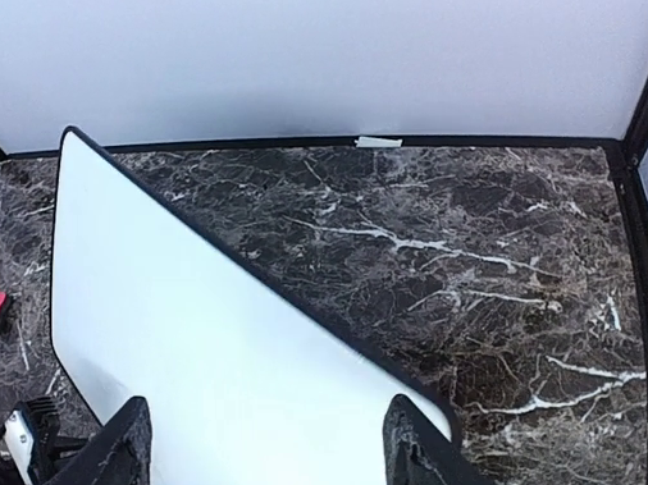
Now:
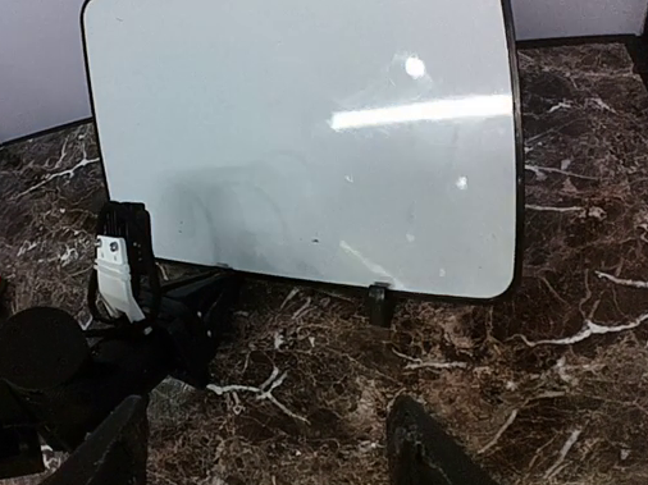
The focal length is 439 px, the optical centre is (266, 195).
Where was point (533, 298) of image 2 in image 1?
[491, 374]
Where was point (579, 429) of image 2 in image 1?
[517, 483]
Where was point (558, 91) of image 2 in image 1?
[538, 192]
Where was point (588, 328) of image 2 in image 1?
[534, 402]
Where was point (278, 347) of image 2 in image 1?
hidden
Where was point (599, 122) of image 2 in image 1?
[570, 224]
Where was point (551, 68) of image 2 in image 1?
[535, 169]
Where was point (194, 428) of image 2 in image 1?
hidden
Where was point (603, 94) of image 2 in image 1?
[578, 198]
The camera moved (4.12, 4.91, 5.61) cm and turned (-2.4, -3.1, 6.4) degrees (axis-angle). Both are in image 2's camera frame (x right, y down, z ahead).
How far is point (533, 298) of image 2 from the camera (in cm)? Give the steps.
Match in image 1: (491, 374)
Lens distortion: too large to triangulate
Estimated depth ≈ 29.8 cm
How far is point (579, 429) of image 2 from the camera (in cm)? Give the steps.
Match in image 1: (517, 483)
Lens distortion: too large to triangulate
Estimated depth ≈ 23.1 cm
